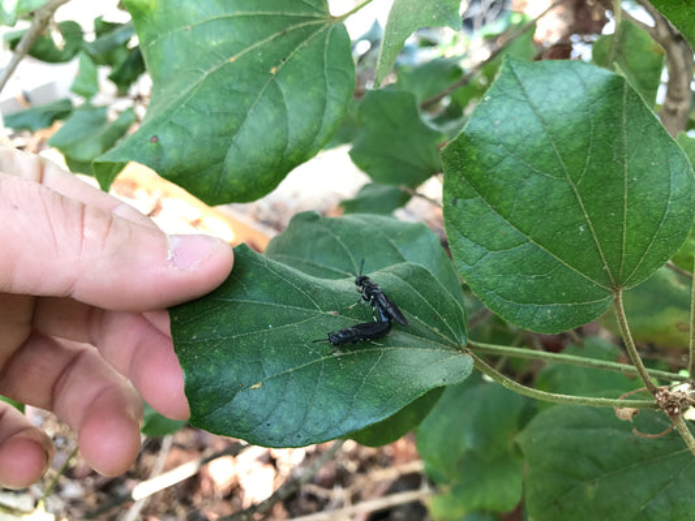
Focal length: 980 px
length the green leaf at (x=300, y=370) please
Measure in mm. 69
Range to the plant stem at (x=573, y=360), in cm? 26.9
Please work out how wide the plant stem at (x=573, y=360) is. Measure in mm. 3
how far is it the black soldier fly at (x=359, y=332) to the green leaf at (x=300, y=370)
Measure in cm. 2.0
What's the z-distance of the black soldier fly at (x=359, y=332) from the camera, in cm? 24.4
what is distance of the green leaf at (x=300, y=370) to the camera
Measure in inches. 9.2
